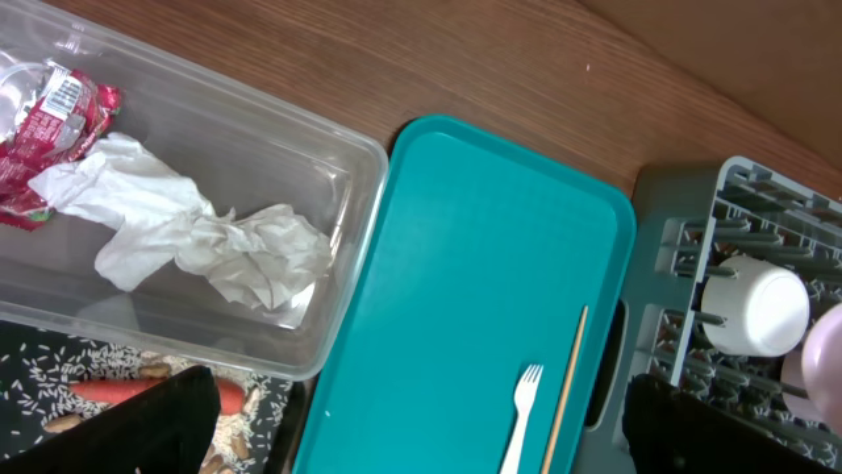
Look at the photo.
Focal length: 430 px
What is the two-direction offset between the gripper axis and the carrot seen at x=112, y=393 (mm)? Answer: 255 mm to the left; 195 mm down
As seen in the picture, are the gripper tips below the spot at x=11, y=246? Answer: Yes
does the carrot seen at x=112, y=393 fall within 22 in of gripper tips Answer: Yes
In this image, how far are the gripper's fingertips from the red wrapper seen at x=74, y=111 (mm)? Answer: 341 mm
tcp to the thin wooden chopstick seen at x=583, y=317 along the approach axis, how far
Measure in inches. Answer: 13.2 in
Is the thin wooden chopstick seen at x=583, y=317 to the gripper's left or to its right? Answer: Right
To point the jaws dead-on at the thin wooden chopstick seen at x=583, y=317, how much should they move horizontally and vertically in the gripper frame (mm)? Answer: 186 mm to the right; 229 mm down
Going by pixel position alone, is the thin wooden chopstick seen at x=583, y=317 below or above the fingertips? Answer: Above
